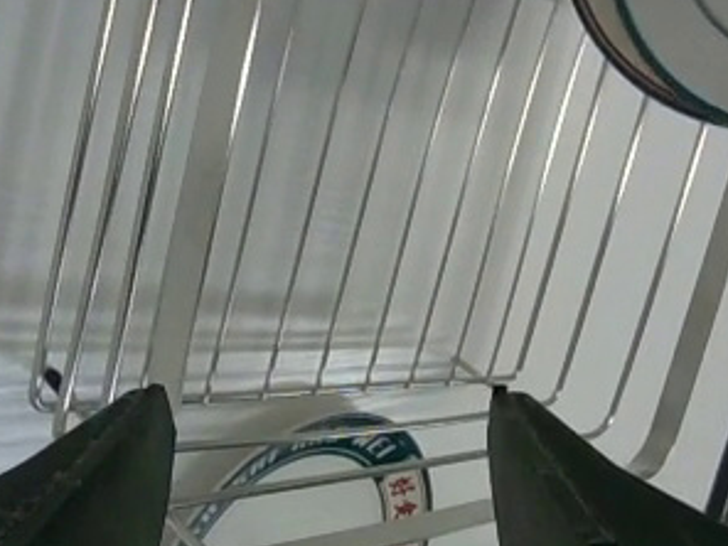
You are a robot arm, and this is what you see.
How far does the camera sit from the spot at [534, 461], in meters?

0.109 m

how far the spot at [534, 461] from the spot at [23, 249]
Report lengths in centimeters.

24.4 cm

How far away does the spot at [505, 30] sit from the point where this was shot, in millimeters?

450 mm

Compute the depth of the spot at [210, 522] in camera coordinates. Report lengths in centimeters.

40.8 cm

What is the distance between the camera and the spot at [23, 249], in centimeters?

31.3 cm

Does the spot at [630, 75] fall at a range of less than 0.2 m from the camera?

no

